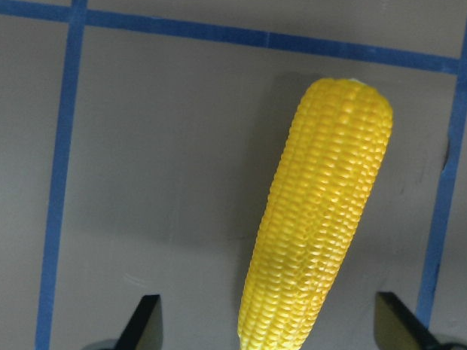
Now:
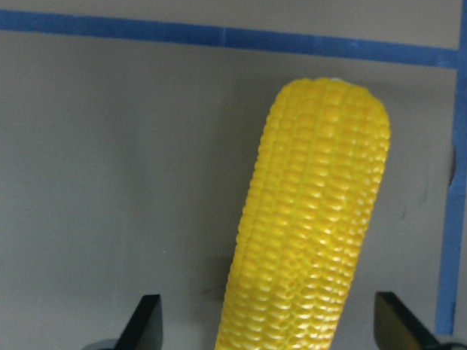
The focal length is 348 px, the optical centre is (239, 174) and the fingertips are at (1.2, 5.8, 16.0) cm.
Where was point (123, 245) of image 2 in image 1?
[179, 199]
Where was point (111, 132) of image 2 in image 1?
[174, 111]
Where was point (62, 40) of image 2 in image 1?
[142, 36]
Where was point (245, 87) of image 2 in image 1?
[282, 81]
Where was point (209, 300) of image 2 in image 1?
[242, 244]
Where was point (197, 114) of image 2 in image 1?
[243, 100]
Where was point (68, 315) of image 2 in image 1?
[135, 248]
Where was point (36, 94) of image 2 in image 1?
[120, 78]
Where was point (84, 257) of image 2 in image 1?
[149, 206]
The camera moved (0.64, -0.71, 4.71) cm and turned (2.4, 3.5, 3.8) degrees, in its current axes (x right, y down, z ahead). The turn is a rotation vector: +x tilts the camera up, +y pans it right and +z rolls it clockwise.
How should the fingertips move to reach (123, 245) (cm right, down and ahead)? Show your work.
In image 1: (179, 199)
Lens distortion: small
Without the rotation = (179, 199) rotated by (-2.4, -3.5, -3.8) degrees = (159, 219)
Parallax in x = 159 - 123 = 36 px
Pixels from centre = 159 - 239 = -80 px
Depth = (focal length * move right - pixels from centre * move ahead) / parallax = (348 * 0.64 - (-80) * 4.71) / 36 = (222.72 - (-376.8)) / 36 = 599.52 / 36 = 16.7 cm
Right of the camera = (x - centre x) * depth / focal length = (123 - 239) * 16.7 / 348 = -5.6 cm
Down from the camera = (y - centre y) * depth / focal length = (245 - 174) * 16.7 / 348 = 3.4 cm
From the fingertips = (right, down, depth) - fingertips = (-5.6, 3.4, 16.7) - (1.2, 5.8, 16.0) = (-6.8, -2.4, 0.7) cm
Between the fingers? no
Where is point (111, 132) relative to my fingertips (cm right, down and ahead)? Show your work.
In image 1: (174, 111)
Lens distortion: small
Without the rotation = (174, 111) rotated by (-2.4, -3.5, -3.8) degrees = (149, 130)
Parallax in x = 149 - 111 = 38 px
Pixels from centre = 149 - 239 = -90 px
Depth = (focal length * move right - pixels from centre * move ahead) / parallax = (348 * 0.64 - (-90) * 4.71) / 38 = (222.72 - (-423.9)) / 38 = 646.62 / 38 = 17.0 cm
Right of the camera = (x - centre x) * depth / focal length = (111 - 239) * 17.0 / 348 = -6.3 cm
Down from the camera = (y - centre y) * depth / focal length = (132 - 174) * 17.0 / 348 = -2.1 cm
From the fingertips = (right, down, depth) - fingertips = (-6.3, -2.1, 17.0) - (1.2, 5.8, 16.0) = (-7.5, -7.9, 1.0) cm
Between the fingers? no
